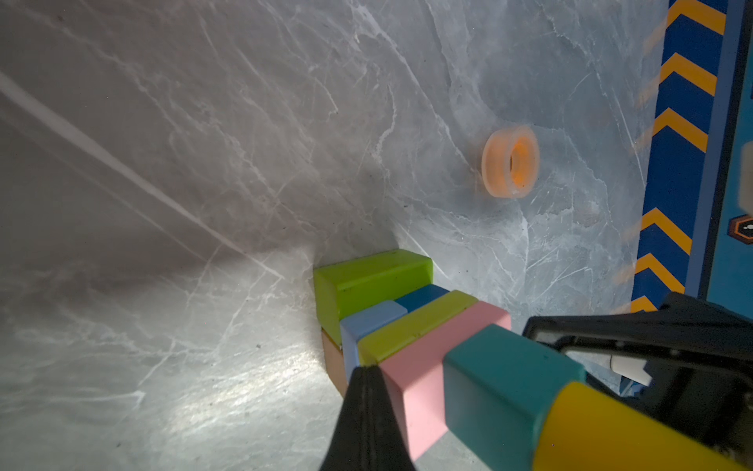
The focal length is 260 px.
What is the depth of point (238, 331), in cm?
12.7
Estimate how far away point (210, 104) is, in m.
0.110
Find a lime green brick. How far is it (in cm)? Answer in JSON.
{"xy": [357, 283], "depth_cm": 12.4}
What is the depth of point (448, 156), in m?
0.188
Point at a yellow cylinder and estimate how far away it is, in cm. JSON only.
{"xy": [597, 435], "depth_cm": 6.2}
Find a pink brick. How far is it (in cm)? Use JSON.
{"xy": [414, 375], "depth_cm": 8.8}
